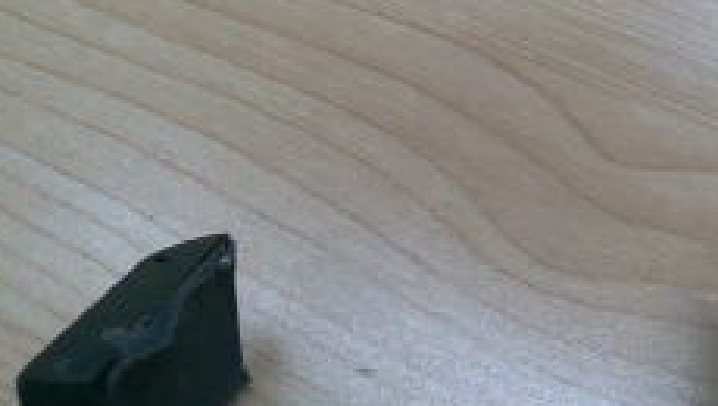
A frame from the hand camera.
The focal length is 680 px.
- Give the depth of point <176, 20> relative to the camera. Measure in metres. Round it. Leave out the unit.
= 0.15
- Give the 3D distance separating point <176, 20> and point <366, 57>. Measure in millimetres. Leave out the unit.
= 41
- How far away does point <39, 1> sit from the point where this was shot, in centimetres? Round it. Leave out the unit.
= 15
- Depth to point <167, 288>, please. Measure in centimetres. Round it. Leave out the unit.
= 8
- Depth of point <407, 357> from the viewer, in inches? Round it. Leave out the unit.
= 4
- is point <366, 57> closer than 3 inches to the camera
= No.
